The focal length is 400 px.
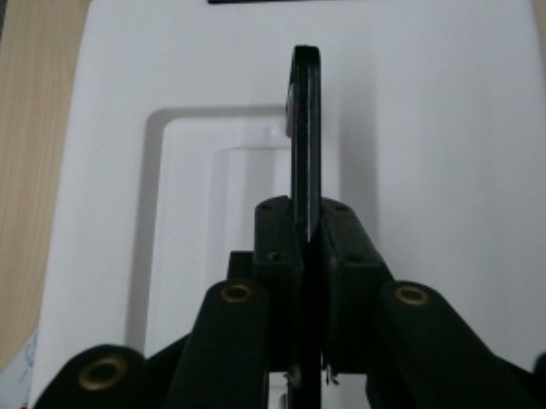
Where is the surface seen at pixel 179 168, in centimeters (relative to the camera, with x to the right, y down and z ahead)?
(-3.5, -1.3, 14.8)

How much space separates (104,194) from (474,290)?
0.412 ft

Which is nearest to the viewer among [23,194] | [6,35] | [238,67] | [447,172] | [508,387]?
[508,387]

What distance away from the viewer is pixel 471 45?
134mm

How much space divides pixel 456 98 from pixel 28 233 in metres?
0.302

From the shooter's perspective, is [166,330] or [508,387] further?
[166,330]

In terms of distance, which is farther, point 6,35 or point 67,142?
point 6,35

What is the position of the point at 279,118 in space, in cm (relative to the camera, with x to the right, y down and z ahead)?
(0.2, -3.0, 14.0)

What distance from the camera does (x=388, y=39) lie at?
0.461 feet

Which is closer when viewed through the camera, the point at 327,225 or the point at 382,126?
the point at 327,225

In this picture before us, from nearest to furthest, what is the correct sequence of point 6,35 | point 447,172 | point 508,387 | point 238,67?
point 508,387 → point 447,172 → point 238,67 → point 6,35

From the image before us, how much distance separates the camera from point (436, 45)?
0.447 ft

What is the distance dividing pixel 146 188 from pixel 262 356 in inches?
4.09

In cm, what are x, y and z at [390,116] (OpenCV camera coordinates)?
(3.8, -2.8, 13.1)

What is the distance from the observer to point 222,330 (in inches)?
2.38

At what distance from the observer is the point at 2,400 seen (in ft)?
0.900

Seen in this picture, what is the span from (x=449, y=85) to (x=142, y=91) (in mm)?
109

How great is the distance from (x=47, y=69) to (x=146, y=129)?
0.785ft

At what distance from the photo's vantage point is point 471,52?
13.3 cm

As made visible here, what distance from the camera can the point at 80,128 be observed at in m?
0.150

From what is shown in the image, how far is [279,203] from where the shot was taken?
0.340ft

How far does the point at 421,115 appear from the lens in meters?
0.129

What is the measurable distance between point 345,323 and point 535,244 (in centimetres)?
9.1
